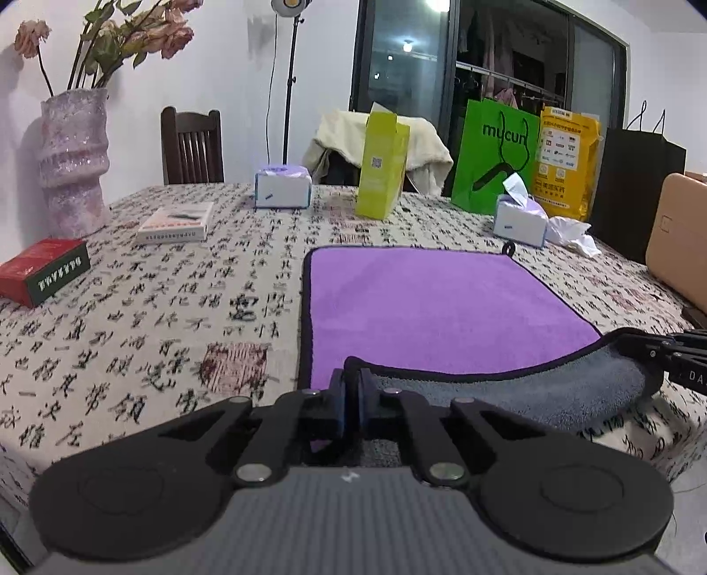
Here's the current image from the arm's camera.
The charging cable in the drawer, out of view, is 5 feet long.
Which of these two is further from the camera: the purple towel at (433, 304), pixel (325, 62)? pixel (325, 62)
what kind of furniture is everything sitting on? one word Table
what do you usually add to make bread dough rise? Yeast
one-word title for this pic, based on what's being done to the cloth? Folding
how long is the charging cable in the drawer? 5 feet
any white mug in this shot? No, no white mug
